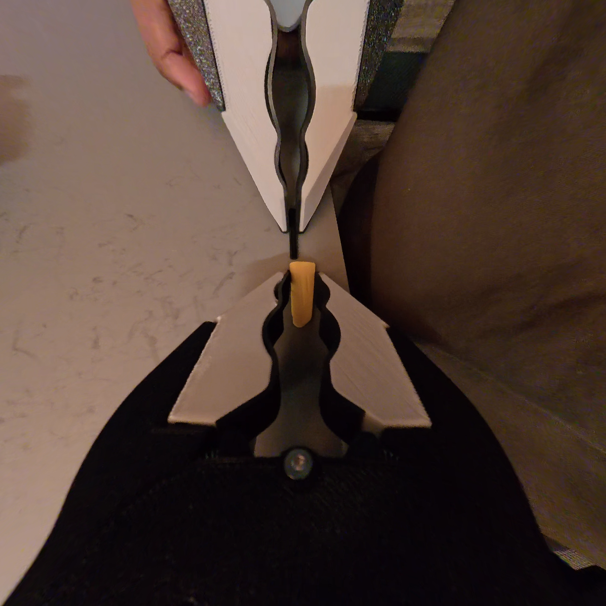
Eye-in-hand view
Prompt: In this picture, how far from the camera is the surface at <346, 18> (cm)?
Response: 10.0 cm

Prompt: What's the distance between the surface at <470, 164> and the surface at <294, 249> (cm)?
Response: 9.3 cm

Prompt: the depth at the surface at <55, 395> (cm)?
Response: 12.8 cm

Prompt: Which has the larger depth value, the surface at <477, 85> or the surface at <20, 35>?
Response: the surface at <20, 35>

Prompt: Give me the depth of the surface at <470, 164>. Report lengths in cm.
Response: 10.8 cm

